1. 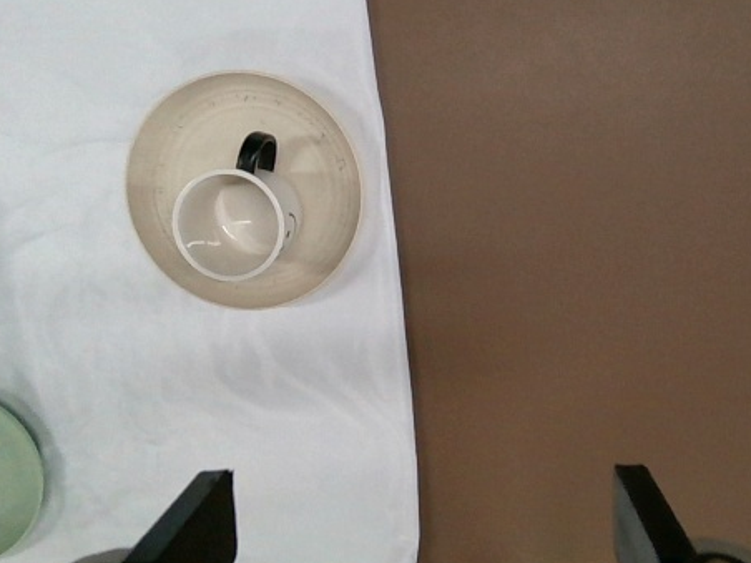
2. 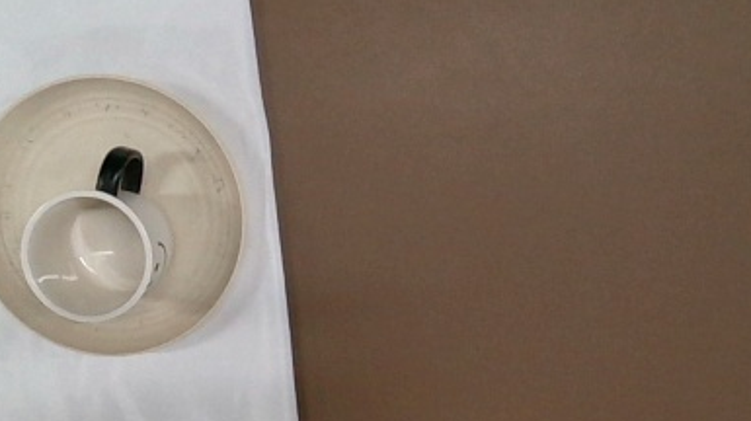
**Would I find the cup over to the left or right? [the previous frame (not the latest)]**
left

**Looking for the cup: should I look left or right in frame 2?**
left

